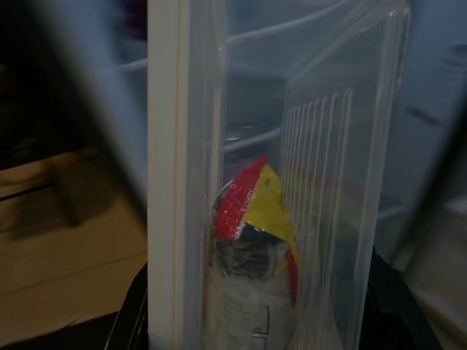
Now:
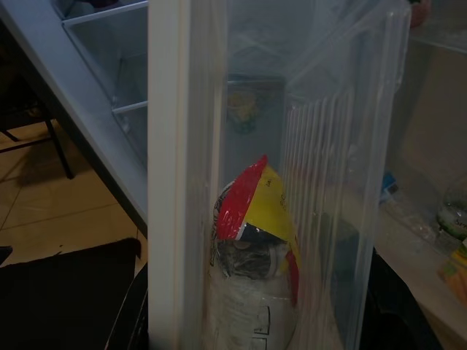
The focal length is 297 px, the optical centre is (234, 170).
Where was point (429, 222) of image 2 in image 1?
out of view
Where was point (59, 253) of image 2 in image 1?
[71, 323]
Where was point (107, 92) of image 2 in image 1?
hidden
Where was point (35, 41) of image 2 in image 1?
[110, 95]
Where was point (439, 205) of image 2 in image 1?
out of view
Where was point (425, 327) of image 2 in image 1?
on the gripper
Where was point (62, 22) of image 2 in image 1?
[118, 64]
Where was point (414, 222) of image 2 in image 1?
out of view
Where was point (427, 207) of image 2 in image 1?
out of view
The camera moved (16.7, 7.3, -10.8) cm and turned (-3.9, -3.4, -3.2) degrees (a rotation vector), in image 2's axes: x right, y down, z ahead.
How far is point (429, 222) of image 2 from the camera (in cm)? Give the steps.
Match in image 1: out of view, so can't triangulate
Depth by eye: about 51.9 cm
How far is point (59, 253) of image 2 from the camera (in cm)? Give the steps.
Match in image 1: (71, 323)
Lens distortion: small
With the camera's turn undone = (71, 323) rotated by (3.9, 3.4, 3.2) degrees = (91, 286)
Shift in y = 286 - 253 = 33 px
Pixels from centre = 286 - 170 = 116 px
Depth = (focal length * move down - pixels from centre * move ahead) / shift = (297 * 7.3 - 116 * (-10.8)) / 33 = (2168.1 - (-1252.8)) / 33 = 3420.9 / 33 = 103.7 cm
